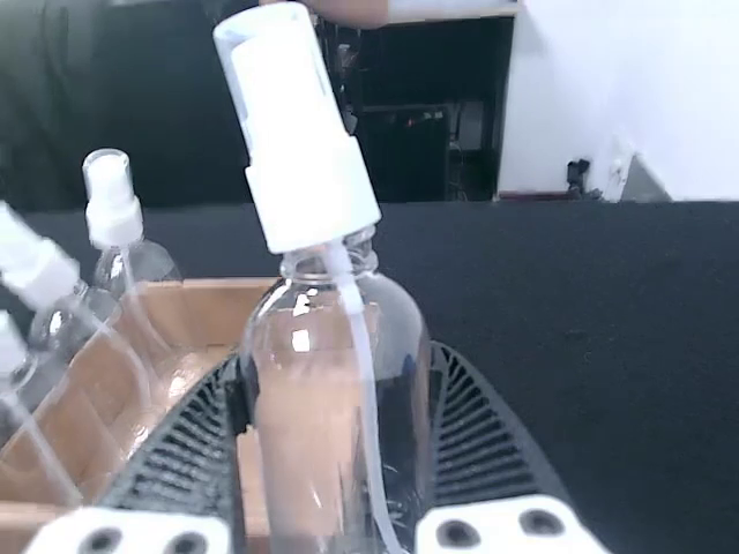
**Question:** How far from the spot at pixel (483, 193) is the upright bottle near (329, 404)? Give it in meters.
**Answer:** 2.092 m

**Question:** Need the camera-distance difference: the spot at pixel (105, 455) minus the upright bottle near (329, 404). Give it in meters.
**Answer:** 0.154 m

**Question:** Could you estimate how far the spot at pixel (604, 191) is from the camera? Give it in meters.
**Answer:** 1.716 m

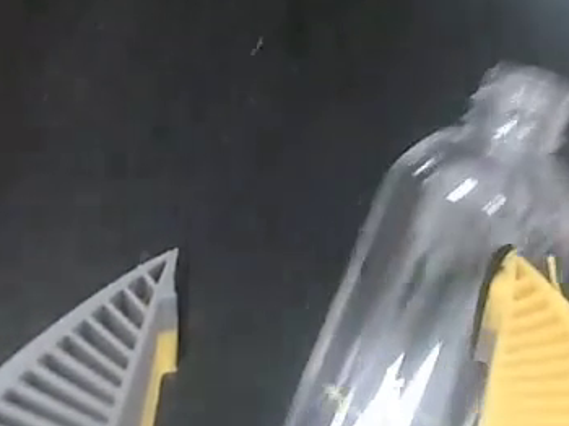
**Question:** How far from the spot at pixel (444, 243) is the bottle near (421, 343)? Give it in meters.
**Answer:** 0.026 m

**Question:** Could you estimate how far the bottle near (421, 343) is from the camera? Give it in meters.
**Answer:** 0.186 m

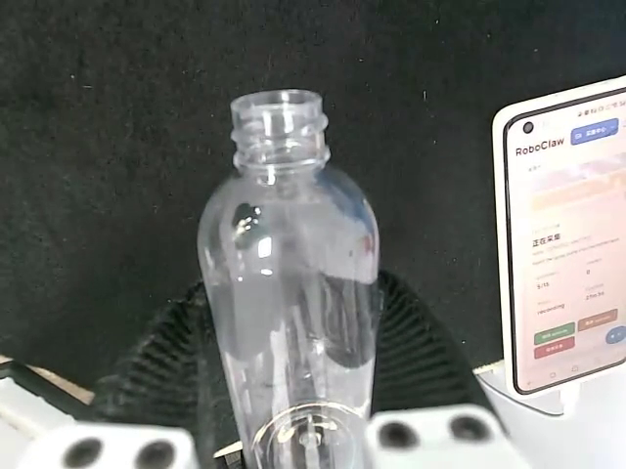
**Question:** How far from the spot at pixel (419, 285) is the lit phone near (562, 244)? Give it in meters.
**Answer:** 0.072 m

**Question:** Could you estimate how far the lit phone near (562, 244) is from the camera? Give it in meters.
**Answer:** 0.217 m

